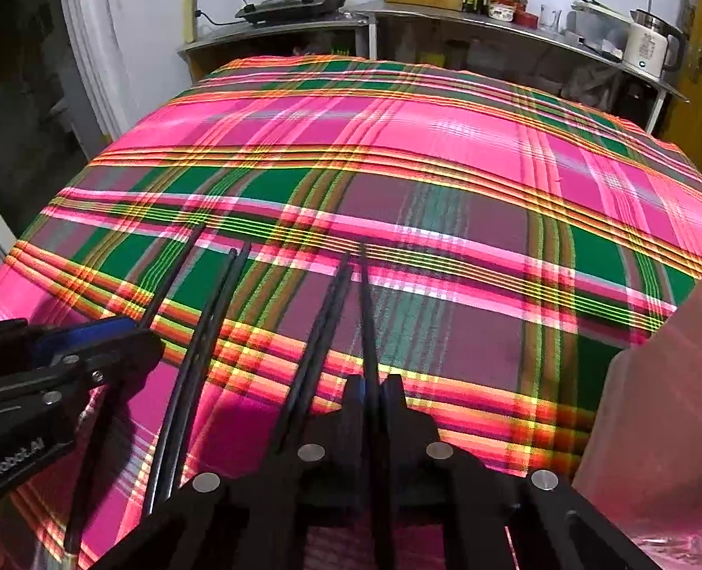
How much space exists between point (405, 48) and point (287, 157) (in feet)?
4.026

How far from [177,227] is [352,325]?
5.26 inches

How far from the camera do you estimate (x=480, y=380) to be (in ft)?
0.403

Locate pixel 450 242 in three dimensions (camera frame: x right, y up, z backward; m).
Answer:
(0.050, 0.022, -0.166)

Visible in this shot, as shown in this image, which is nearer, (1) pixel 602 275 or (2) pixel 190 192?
(1) pixel 602 275

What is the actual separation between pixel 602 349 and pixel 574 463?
0.059 metres

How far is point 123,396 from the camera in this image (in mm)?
126

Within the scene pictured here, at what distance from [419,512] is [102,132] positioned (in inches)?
59.92

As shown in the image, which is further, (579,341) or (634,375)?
(579,341)

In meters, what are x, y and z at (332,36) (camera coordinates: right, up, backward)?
(-0.074, 0.837, -0.915)

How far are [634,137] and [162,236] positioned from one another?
20.10 inches

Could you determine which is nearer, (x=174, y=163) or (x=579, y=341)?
(x=579, y=341)

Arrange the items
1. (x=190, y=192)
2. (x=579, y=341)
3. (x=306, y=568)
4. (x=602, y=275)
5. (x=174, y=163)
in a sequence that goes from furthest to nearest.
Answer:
1. (x=174, y=163)
2. (x=190, y=192)
3. (x=602, y=275)
4. (x=579, y=341)
5. (x=306, y=568)

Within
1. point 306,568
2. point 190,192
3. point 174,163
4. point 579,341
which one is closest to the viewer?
point 306,568

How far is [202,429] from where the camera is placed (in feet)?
0.386

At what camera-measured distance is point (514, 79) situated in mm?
1077

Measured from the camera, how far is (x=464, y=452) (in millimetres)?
73

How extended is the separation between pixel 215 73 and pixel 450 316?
54.1cm

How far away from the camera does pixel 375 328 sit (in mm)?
141

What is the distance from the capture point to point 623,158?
244mm

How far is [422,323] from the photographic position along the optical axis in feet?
0.461

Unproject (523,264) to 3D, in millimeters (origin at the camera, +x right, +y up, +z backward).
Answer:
(87, 11, -157)

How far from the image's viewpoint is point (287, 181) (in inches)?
8.10
